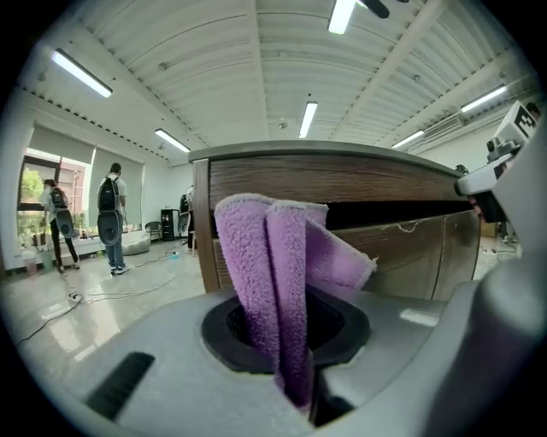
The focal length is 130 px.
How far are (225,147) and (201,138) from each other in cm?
406.3

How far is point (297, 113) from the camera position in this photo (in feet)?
7.89

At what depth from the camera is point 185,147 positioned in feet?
8.77

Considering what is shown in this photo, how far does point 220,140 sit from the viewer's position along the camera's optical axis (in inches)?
125.07

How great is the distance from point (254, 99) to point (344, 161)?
2.90m

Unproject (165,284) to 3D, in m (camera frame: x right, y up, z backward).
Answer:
(-1.249, -0.748, -1.072)

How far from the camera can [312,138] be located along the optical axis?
3.44 meters

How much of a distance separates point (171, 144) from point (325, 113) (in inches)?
165.06

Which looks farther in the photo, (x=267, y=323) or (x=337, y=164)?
(x=337, y=164)

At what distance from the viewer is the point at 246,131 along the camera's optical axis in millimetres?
2971

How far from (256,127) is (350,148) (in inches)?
139.79

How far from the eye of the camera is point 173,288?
41.02 inches

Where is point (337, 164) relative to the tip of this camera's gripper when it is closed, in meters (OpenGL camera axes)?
(0.050, 0.106, -0.004)

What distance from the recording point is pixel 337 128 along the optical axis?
112.74 inches

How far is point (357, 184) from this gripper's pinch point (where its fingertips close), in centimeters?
11.3

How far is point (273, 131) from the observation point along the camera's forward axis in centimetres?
303.1

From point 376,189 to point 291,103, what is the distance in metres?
3.01

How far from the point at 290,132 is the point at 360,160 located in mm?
3785

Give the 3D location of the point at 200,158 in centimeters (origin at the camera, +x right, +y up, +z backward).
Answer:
(-7.6, 5.9, -10.9)

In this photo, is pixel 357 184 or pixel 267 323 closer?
pixel 267 323

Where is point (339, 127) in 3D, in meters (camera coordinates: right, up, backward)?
(1.592, 2.322, -2.727)

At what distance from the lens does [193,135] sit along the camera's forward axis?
8.718 feet
